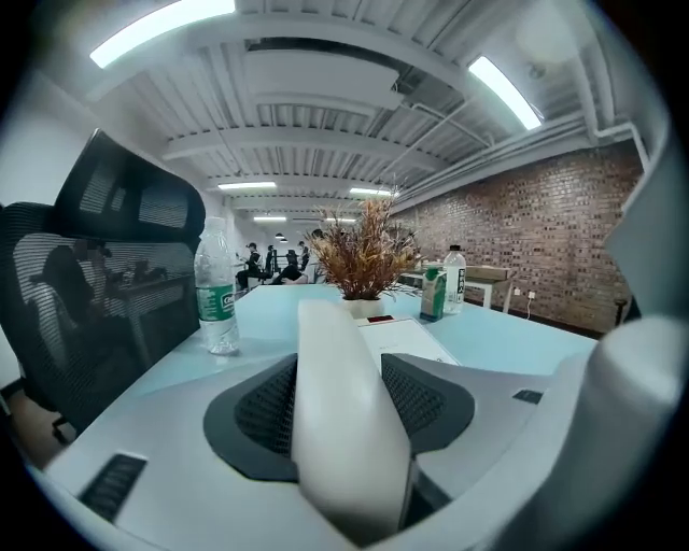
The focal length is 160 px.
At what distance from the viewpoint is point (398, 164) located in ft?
9.881

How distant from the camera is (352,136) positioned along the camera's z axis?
7.361 feet

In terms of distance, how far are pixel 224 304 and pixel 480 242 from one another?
392.9 cm

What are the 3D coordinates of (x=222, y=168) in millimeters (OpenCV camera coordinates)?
(-2555, -2220, 2594)

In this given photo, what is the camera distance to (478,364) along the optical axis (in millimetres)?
179

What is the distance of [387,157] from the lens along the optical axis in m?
2.564

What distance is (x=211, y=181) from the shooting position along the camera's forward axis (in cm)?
280.0

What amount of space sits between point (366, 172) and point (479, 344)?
4.348 metres

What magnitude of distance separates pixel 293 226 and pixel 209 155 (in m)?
2.990

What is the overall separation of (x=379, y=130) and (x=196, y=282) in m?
3.191

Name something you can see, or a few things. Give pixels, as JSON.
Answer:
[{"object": "white telephone handset", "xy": [351, 452]}]

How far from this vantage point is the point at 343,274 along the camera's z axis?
27.2 centimetres

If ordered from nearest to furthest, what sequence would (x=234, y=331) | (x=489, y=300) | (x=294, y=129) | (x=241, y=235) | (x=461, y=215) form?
1. (x=234, y=331)
2. (x=489, y=300)
3. (x=294, y=129)
4. (x=461, y=215)
5. (x=241, y=235)

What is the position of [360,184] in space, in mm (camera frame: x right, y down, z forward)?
(440, -2450, 4126)

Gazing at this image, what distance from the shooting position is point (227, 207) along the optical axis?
12.089 ft

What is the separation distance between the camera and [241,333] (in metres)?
0.298

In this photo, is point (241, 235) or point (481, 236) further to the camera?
point (241, 235)

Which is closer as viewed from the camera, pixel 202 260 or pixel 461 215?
pixel 202 260
